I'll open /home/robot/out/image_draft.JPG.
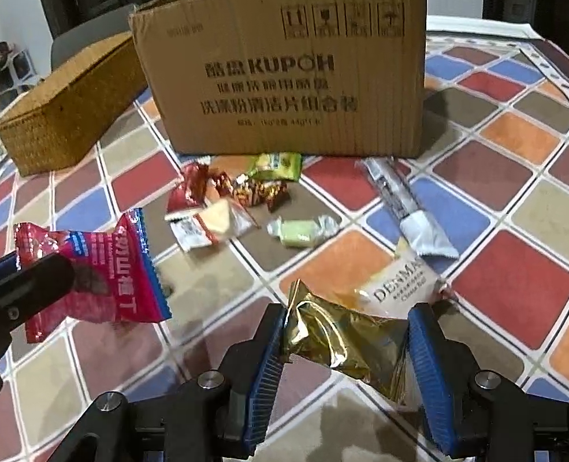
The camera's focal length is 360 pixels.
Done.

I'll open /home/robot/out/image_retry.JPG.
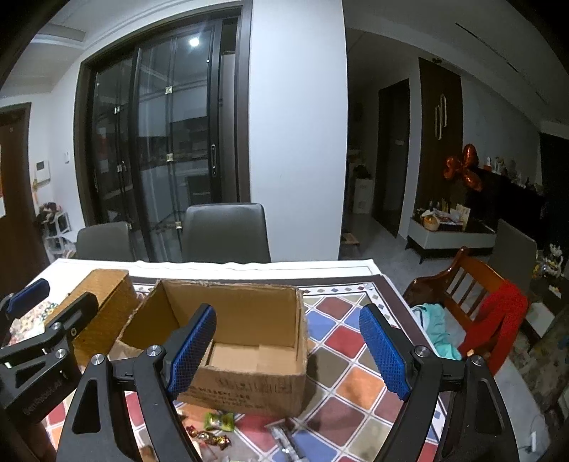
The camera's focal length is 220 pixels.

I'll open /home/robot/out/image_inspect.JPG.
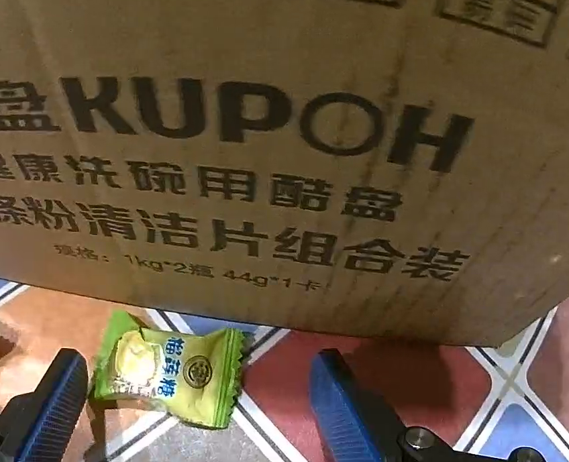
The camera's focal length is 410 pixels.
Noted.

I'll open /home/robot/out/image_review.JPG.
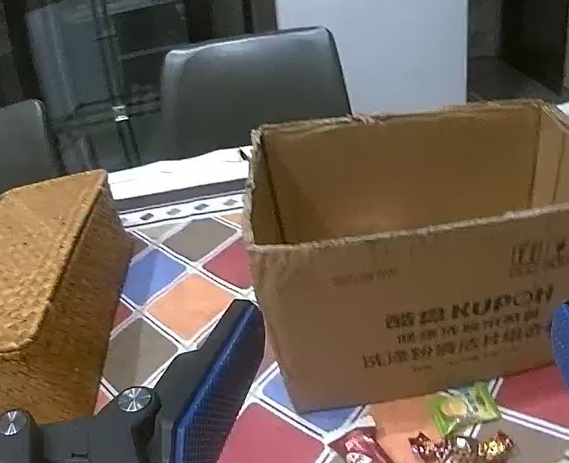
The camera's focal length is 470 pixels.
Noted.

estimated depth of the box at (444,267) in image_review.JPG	9.1 in
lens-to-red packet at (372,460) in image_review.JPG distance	10.3 in
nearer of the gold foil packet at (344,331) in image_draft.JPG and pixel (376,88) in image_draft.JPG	the gold foil packet at (344,331) in image_draft.JPG
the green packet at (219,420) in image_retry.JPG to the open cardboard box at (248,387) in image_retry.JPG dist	4.9 in
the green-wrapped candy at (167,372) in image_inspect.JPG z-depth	4.3 in
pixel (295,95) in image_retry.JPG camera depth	42.5 in
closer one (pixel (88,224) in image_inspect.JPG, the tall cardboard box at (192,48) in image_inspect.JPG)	the tall cardboard box at (192,48) in image_inspect.JPG
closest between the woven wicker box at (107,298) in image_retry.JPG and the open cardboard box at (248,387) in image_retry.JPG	the open cardboard box
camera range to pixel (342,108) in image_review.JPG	36.2 in
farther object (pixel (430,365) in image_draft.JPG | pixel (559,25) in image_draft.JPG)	pixel (559,25) in image_draft.JPG
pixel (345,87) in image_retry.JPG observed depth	41.6 in
